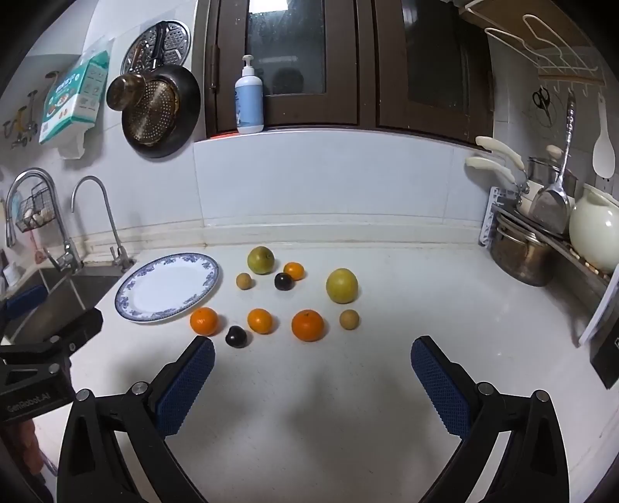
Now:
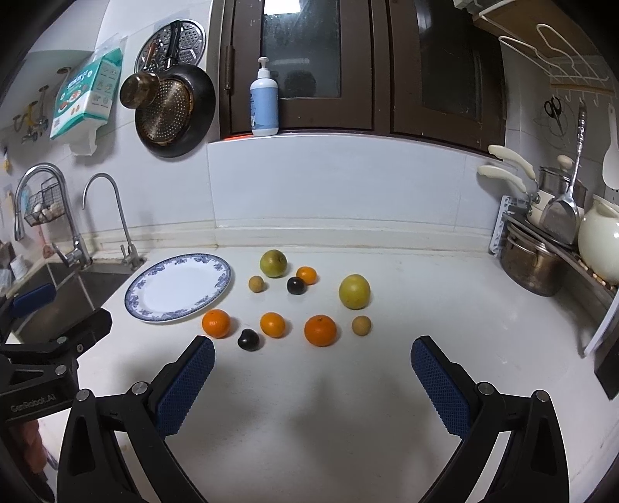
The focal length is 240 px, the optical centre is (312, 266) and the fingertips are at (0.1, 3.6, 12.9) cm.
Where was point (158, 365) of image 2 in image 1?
[153, 364]
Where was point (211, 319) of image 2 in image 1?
[199, 317]
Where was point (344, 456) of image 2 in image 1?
[339, 453]
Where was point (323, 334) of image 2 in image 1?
[310, 329]
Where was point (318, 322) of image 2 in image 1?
[305, 317]
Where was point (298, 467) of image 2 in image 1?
[295, 464]
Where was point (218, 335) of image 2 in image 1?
[206, 333]
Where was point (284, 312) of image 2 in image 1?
[272, 308]
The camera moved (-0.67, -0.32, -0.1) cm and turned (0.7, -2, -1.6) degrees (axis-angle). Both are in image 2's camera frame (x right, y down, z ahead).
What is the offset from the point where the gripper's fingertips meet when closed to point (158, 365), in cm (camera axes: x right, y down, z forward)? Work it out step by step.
Match in image 1: (153, 364)
Lens distortion: too large to triangulate
Depth ~ 24.5 cm
Right of the camera ~ -20.0 cm
Down from the camera ~ 12.8 cm
From the fingertips = (right, down, depth) - fingertips = (-20.0, 12.8, 24.5) - (0.1, 3.6, 12.9) = (-20.1, 9.2, 11.6) cm
If I closed now, would that point be between the fingertips? no
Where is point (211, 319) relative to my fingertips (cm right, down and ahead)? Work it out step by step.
Match in image 1: (199, 317)
Lens distortion: small
Corrected for the turn = (199, 317) rotated by (-0.7, 2, 1.6) degrees = (207, 316)
Disparity in x = 207 - 211 = -4 px, too small to triangulate
Depth ~ 28.6 cm
Right of the camera ~ -13.1 cm
Down from the camera ~ 6.9 cm
From the fingertips = (right, down, depth) - fingertips = (-13.1, 6.9, 28.6) - (0.1, 3.6, 12.9) = (-13.2, 3.3, 15.7) cm
If I closed now, would that point be between the fingertips? no
